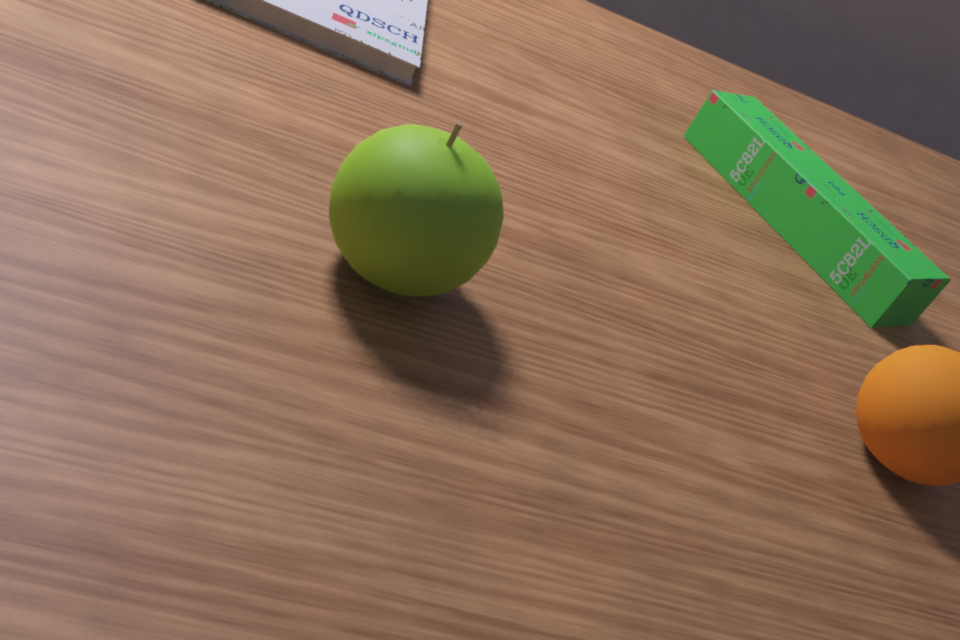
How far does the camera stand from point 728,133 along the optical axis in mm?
692

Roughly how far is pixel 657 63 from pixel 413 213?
465 millimetres

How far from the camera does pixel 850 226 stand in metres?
0.627

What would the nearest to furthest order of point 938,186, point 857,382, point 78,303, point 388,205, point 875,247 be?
point 78,303 → point 388,205 → point 857,382 → point 875,247 → point 938,186

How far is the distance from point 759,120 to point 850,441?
25.8 cm

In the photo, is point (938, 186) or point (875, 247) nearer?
point (875, 247)

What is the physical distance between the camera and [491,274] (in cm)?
48.8

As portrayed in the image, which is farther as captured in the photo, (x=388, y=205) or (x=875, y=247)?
(x=875, y=247)

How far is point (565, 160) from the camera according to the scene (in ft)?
2.011

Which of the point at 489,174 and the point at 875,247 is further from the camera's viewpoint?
the point at 875,247

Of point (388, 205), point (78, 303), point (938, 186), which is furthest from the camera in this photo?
point (938, 186)

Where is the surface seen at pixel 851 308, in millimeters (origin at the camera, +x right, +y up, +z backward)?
(213, 7, -629)

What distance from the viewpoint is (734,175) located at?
2.260 feet

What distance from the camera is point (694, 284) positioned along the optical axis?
0.566m

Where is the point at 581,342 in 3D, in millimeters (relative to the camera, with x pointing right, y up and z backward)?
(44, -10, -477)

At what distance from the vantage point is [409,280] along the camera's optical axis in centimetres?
41.7

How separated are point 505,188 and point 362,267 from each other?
6.07 inches

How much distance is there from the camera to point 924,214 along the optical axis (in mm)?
816

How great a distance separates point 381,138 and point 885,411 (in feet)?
0.826

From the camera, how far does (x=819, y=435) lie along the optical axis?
505 millimetres

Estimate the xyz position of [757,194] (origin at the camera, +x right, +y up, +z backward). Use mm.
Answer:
(171, 77, -676)

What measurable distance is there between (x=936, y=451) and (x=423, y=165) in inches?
10.05

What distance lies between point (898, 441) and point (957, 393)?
0.105ft
